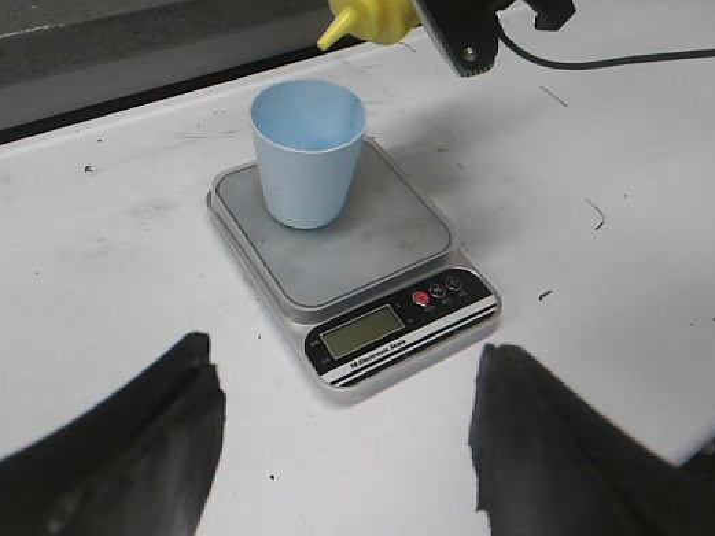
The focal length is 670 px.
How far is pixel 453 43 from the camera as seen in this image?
342 millimetres

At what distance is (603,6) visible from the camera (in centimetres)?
81.1

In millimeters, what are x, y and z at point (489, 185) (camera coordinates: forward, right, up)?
(578, 114, 71)

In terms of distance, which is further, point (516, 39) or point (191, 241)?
point (516, 39)

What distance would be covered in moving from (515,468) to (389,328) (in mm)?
343

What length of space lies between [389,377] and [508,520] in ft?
1.121

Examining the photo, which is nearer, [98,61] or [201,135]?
[98,61]

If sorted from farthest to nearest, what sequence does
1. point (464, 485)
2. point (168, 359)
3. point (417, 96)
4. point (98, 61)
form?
point (417, 96), point (98, 61), point (464, 485), point (168, 359)

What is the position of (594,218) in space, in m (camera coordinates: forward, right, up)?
(0.563, 0.199, 0.042)

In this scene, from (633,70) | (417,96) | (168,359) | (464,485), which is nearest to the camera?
(168,359)

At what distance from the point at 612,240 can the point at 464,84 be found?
0.757 feet

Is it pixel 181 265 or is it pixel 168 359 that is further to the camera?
pixel 181 265

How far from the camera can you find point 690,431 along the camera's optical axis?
44.0cm

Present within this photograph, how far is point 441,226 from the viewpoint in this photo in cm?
48.8

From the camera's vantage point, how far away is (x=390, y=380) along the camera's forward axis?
0.441 meters

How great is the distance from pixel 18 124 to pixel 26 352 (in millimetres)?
227

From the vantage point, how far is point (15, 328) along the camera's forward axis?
446mm

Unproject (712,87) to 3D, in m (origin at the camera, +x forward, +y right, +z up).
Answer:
(0.714, 0.380, 0.194)

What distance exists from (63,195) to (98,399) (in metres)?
0.188

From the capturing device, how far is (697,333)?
49.2 cm

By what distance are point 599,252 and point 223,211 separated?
0.296m

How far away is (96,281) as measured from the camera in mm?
475

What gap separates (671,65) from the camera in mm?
736
